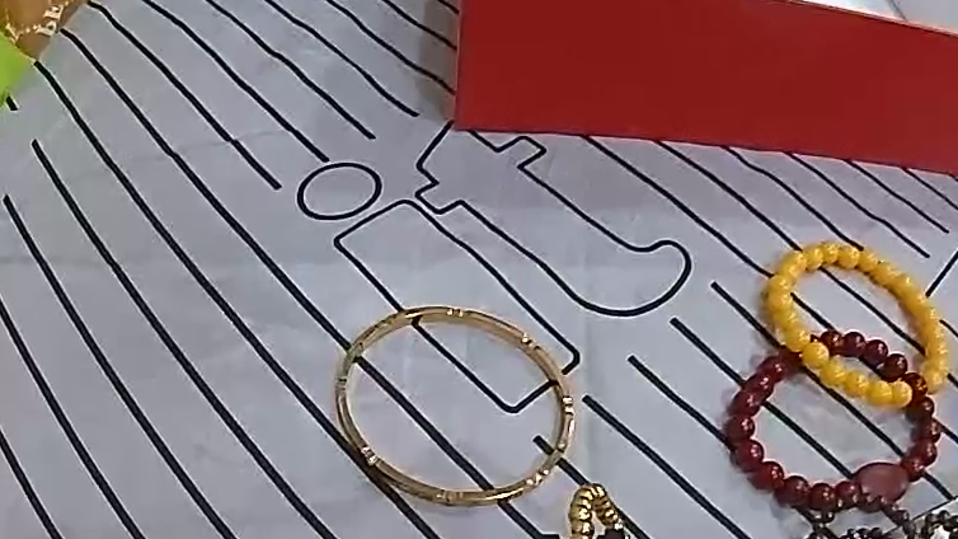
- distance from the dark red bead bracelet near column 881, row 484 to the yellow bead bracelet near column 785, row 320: 54 millimetres.
